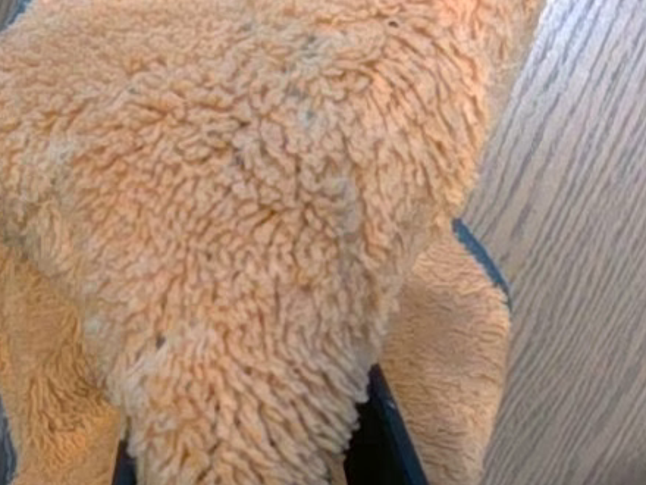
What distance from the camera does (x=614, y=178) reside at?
42.7 cm

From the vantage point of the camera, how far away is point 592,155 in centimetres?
42.3

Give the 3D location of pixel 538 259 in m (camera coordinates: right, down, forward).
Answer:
(0.092, 0.009, 0.437)

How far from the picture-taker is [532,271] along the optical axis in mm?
439

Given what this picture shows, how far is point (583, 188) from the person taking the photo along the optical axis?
1.403ft

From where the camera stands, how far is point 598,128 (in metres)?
0.42

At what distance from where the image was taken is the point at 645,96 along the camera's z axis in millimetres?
416

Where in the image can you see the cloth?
(241,163)

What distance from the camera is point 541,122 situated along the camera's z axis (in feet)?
1.36

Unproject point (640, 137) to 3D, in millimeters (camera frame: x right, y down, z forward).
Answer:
(128, -42, 421)

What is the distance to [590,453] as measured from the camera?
475 millimetres

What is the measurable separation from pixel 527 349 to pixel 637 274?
5.7 centimetres
